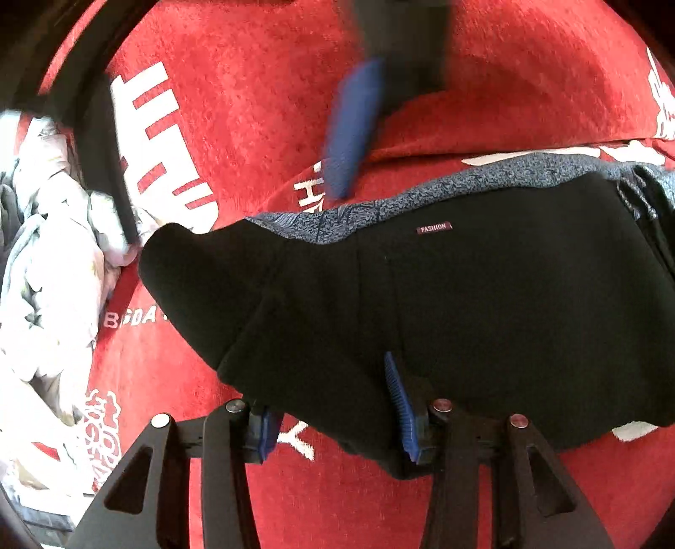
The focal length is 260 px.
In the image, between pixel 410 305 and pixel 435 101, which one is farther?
pixel 435 101

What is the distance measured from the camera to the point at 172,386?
0.23 meters

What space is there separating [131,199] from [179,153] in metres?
0.12

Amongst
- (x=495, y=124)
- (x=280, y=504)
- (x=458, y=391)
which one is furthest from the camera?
(x=495, y=124)

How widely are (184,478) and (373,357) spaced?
0.10m

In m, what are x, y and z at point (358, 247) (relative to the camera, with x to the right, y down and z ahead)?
(0.013, -0.024, 0.162)

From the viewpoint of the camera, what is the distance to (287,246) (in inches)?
6.00

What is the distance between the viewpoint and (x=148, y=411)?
0.701 ft

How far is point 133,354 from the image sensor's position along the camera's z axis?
0.26 metres

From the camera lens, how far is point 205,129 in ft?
0.83

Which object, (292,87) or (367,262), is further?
(292,87)

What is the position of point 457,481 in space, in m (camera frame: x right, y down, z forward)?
(0.028, 0.046, 0.044)

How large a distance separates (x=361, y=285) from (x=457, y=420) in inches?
3.76

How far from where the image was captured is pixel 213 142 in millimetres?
268

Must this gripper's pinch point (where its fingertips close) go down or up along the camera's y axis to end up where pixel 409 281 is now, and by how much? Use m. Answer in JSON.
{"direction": "up", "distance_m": 0.037}

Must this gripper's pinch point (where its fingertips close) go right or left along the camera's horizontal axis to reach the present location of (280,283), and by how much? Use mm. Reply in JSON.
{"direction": "left", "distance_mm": 31}

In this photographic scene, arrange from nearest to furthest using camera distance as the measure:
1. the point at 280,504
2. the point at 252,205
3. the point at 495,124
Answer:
the point at 280,504, the point at 495,124, the point at 252,205

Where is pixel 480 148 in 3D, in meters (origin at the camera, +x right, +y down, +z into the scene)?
(0.145, -0.140, 0.210)

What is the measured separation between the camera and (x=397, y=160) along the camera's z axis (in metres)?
0.25

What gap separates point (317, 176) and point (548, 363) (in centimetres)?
27.3

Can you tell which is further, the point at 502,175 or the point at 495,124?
the point at 495,124

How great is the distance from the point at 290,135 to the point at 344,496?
33.1 centimetres

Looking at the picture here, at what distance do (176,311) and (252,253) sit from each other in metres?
0.08

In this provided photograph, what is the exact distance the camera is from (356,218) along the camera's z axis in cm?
17.5

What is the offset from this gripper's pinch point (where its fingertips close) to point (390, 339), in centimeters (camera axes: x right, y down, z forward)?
(2.7, -0.7, 0.2)

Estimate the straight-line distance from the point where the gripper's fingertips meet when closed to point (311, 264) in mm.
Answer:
53

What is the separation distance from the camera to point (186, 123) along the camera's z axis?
239 mm
